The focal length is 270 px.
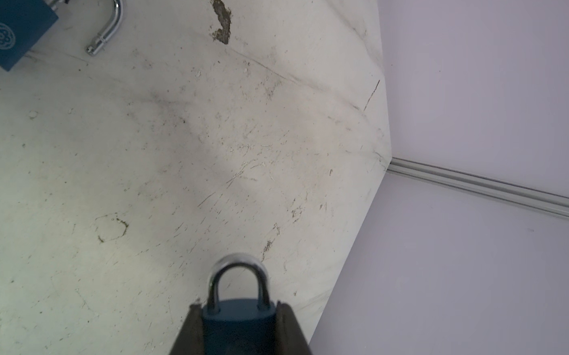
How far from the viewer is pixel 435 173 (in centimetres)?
74.5

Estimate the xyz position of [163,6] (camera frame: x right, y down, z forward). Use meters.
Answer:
(-0.081, -0.107, 0.166)

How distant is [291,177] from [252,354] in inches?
10.98

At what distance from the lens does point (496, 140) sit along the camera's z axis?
59.7 centimetres

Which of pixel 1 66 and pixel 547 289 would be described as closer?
pixel 1 66

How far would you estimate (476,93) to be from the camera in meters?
0.526

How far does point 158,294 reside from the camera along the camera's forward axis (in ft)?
0.745

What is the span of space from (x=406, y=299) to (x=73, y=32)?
2.364 ft

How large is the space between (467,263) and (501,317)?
0.098 meters

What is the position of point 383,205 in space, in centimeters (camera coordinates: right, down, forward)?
(25.0, 6.7, 76.6)

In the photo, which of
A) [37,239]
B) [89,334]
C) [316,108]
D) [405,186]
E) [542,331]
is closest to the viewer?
[37,239]

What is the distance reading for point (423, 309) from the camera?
2.096 ft

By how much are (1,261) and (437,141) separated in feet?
2.410

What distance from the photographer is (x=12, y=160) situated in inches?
4.77

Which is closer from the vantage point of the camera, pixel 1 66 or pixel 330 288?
pixel 1 66

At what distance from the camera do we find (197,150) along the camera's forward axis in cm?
22.1

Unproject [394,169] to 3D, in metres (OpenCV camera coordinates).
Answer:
(0.286, -0.022, 0.790)

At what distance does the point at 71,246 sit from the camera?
6.17 inches

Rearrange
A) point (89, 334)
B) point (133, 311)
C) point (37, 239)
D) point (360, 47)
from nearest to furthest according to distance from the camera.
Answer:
point (37, 239), point (89, 334), point (133, 311), point (360, 47)

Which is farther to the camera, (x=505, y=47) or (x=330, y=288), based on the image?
(x=330, y=288)

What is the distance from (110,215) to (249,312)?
137mm

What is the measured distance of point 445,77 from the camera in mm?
523

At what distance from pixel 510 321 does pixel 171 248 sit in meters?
0.660
